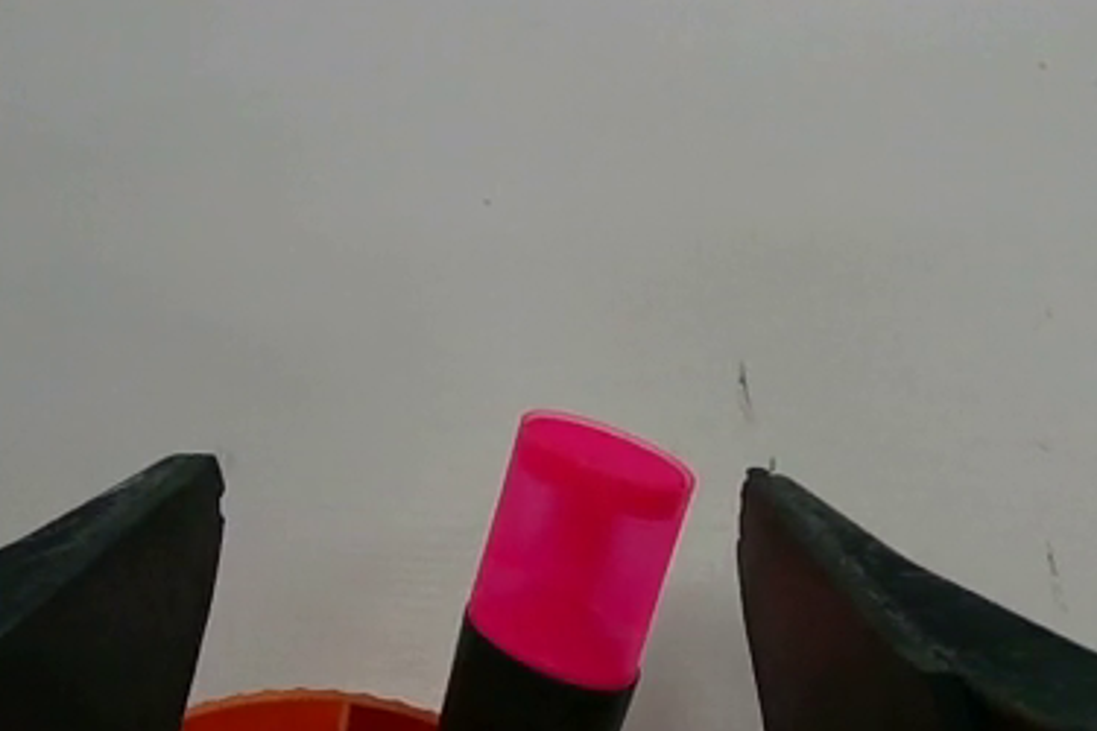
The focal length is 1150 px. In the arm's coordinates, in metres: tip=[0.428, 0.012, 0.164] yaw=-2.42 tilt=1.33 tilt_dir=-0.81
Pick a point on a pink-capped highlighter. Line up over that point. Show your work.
Pink-capped highlighter: pixel (592, 504)
Going straight down, the gripper lands at: (487, 526)
Gap right in the picture ≈ 0.016 m
Gap up in the picture ≈ 0.001 m
Picture right, in the arm's axes = (cos(yaw), sin(yaw)) = (cos(-2.42), sin(-2.42)) = (-0.751, -0.661)
Picture up, in the arm's axes = (-sin(yaw), cos(yaw)) = (0.661, -0.751)
Move = gap right × picture right + gap up × picture up = 0.016 × (-0.751, -0.661) + 0.001 × (0.661, -0.751) = (-0.011, -0.011) m
New position = tip + move = (0.428, 0.012) + (-0.011, -0.011) = (0.417, 0.001) m
Length of the move = √((-0.011)² + (-0.011)²) = 0.016 m
Lined up before moving (within 0.02 m)? 0.016 < 0.02, so yes
